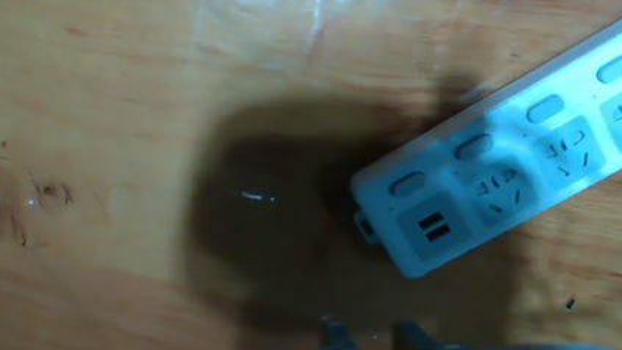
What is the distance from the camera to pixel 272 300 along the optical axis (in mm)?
446

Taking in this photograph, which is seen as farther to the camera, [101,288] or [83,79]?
[101,288]

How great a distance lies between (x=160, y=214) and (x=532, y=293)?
249 mm

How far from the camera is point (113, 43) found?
1.308ft

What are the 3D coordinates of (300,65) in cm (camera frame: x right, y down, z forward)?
(-0.6, -6.7, 40.8)

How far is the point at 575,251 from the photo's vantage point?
44.6 cm

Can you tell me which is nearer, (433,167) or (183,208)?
(433,167)

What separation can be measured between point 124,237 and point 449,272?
214 millimetres

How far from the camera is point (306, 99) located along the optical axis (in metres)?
0.41

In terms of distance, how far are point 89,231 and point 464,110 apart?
24.9 centimetres

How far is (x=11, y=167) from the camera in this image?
0.41 m

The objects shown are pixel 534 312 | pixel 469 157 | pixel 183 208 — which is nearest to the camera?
pixel 469 157

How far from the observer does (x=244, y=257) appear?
1.436ft

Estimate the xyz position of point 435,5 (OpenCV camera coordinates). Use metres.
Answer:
(0.072, -0.100, 0.402)

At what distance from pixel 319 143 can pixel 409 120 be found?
5.7cm

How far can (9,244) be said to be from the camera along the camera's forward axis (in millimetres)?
428

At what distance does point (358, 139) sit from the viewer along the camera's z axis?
0.42m

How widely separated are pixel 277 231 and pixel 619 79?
216mm

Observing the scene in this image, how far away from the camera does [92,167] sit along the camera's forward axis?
0.42m

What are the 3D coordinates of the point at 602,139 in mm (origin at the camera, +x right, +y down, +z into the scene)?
(163, -20, 394)

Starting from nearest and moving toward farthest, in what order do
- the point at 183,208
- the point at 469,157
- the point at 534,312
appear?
the point at 469,157 → the point at 183,208 → the point at 534,312

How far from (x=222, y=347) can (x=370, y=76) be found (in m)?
0.21

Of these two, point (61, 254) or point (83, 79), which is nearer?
point (83, 79)
